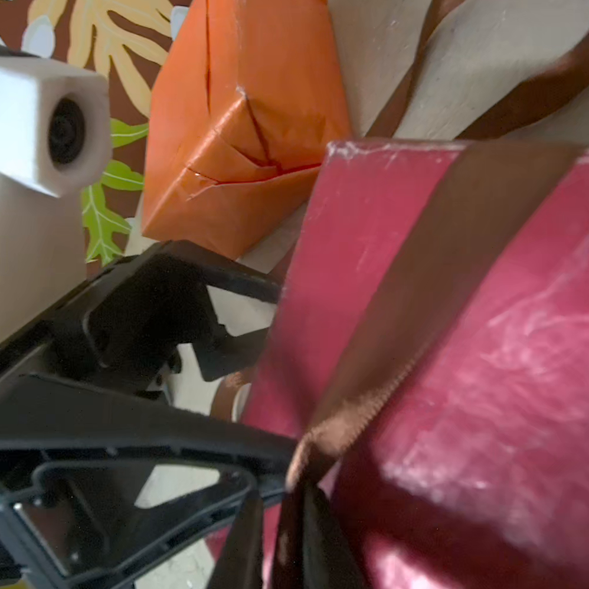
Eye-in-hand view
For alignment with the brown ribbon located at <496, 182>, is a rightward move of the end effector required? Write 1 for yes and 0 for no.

1

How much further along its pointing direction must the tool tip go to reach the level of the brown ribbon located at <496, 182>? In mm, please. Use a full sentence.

Moving straight along its axis, the tool tip reaches the level of the brown ribbon located at <496, 182> after 12 mm.

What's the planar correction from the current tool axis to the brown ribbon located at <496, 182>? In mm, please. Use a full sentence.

In the gripper's frame, pointing the fingers straight at the brown ribbon located at <496, 182> calls for a shift of 40 mm to the right and 71 mm up.

